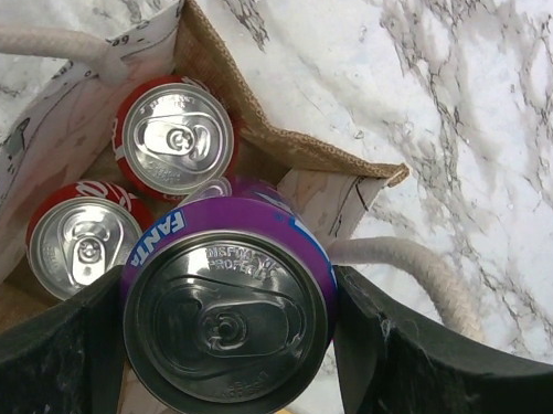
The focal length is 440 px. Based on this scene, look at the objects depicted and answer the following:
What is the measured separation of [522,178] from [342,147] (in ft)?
0.603

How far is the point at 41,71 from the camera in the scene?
28.9 cm

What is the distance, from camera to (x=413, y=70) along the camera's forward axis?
0.367 metres

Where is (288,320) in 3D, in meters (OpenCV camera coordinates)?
(0.003, 0.030, 0.115)

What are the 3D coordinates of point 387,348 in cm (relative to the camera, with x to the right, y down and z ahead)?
(2.2, 2.8, 8.7)

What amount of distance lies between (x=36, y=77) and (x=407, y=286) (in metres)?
0.340

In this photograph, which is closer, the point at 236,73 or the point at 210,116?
the point at 236,73

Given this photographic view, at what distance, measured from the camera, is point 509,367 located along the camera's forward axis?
0.064 meters

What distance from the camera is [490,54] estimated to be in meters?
0.386

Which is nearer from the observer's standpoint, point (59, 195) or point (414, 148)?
point (59, 195)

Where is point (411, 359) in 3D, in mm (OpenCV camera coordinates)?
(23, 26, 76)

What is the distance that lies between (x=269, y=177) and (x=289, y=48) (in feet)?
0.326

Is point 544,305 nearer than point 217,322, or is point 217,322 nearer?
point 217,322

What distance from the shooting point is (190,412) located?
11.6 centimetres

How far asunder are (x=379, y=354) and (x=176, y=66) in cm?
17.4

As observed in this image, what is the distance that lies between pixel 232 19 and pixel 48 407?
0.988ft

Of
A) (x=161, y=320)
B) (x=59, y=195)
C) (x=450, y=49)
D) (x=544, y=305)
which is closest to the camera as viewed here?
(x=161, y=320)

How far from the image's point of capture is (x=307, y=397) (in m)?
0.379

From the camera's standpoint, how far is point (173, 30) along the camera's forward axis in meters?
0.182

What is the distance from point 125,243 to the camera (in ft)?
0.683

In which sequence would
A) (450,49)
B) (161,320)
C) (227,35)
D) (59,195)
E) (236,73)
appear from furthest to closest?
(450,49), (227,35), (59,195), (236,73), (161,320)

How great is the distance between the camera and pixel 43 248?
0.199 meters

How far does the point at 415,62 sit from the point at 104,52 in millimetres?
279
